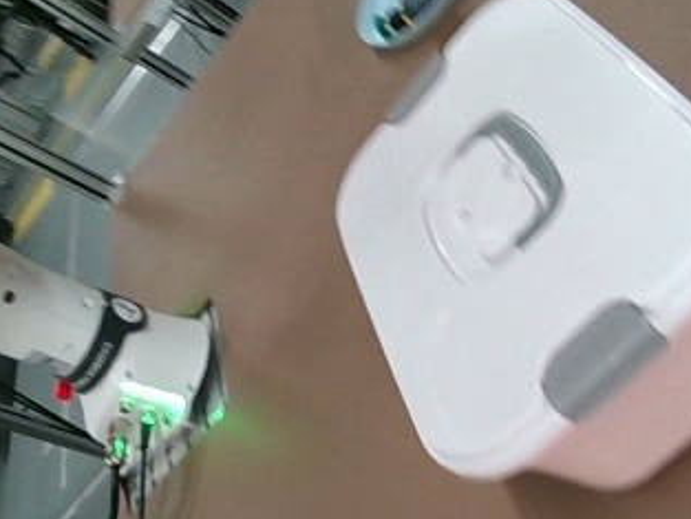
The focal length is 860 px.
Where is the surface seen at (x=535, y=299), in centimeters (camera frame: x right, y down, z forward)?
(10.7, 2.3, 47.6)

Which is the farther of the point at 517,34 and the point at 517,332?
the point at 517,34

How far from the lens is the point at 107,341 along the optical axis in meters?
1.013

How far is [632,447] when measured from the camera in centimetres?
49.2

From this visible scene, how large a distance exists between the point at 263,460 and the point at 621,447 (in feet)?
1.585

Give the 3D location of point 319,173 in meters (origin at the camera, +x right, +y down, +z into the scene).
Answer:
(-0.031, -0.105, 1.068)

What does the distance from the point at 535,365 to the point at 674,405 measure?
9.0cm

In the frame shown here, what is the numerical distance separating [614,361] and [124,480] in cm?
83.9

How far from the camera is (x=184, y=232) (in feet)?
4.337

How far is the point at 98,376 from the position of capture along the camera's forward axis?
1.021 meters

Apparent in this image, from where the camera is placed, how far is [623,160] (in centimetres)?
46.6

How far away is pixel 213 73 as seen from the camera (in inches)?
60.10

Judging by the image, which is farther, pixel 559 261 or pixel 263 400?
pixel 263 400

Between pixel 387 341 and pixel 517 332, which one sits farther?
pixel 387 341

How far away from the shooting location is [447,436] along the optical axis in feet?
1.594

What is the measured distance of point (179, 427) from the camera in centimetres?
106.2

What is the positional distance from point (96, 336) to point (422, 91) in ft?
1.766
